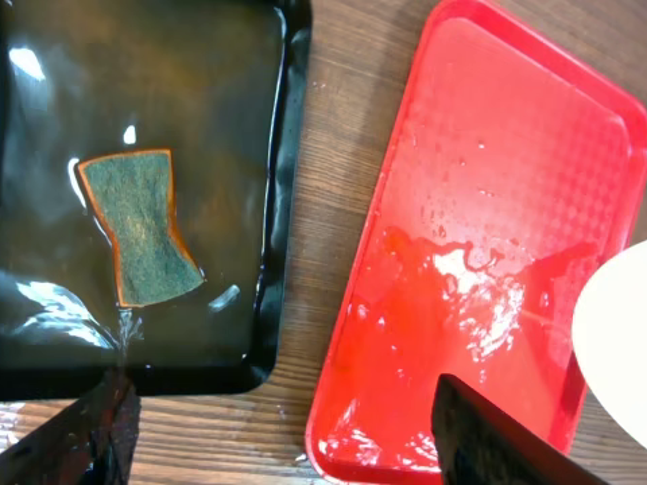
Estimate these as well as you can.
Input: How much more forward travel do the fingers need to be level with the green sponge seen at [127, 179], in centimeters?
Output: 17
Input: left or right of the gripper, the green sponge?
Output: left
